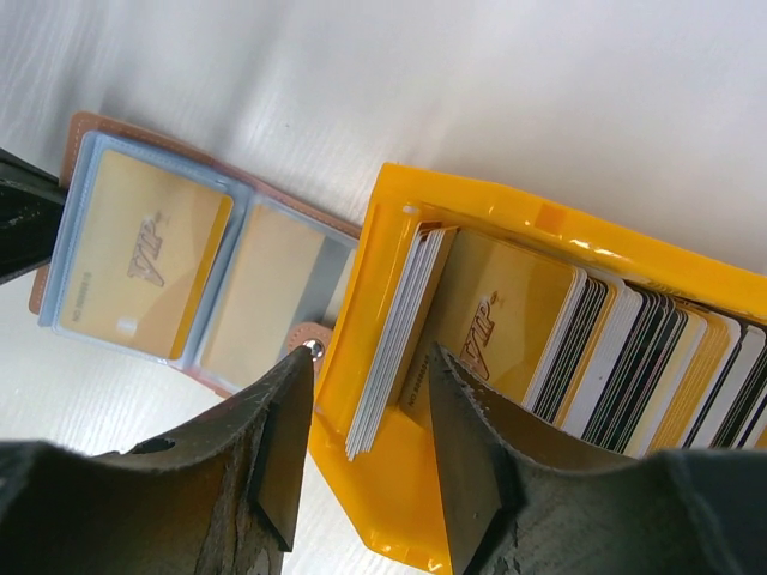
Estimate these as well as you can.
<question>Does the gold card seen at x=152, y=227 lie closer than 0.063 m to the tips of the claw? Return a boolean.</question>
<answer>False</answer>
